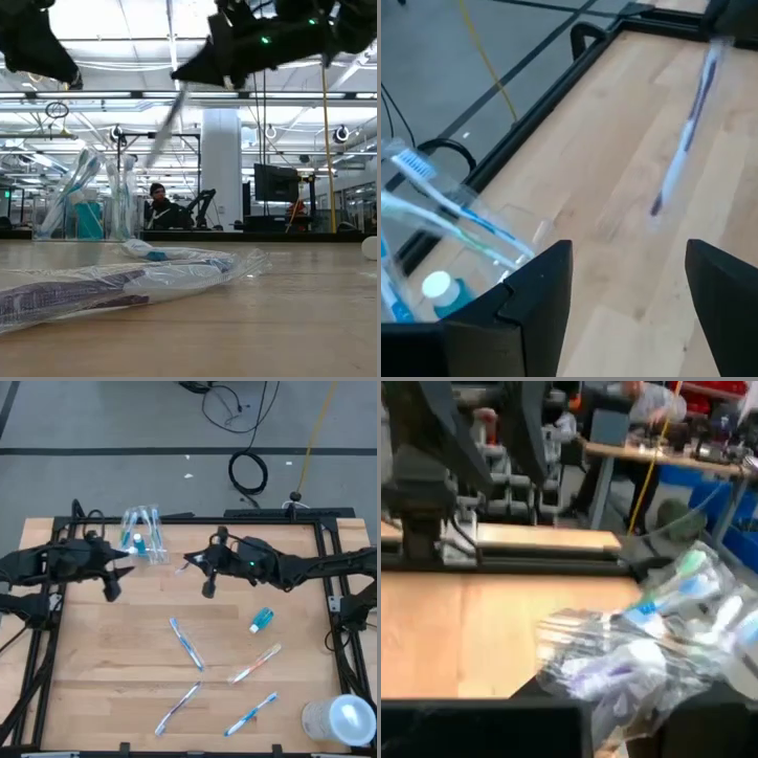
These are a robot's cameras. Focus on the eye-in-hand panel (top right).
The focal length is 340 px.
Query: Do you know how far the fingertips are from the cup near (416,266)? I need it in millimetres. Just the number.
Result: 352
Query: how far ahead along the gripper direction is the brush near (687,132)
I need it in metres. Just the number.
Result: 0.370
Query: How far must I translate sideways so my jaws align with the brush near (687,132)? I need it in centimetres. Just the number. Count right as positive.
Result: 11.4
